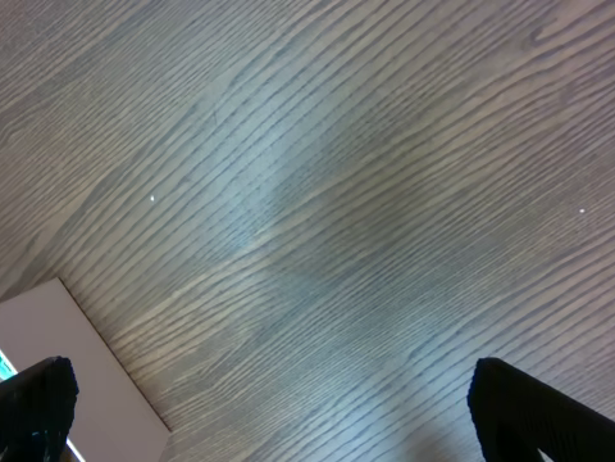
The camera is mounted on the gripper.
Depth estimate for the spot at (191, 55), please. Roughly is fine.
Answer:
Roughly 34 centimetres
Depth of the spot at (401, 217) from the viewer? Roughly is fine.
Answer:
Roughly 36 centimetres
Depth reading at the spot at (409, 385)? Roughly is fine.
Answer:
Roughly 38 centimetres
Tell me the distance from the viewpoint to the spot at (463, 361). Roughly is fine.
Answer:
Roughly 38 centimetres
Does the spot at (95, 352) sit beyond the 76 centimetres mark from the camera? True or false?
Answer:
False
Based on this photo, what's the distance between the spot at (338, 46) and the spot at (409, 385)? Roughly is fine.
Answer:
Roughly 30 centimetres
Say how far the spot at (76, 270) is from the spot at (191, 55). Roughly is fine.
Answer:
Roughly 22 centimetres
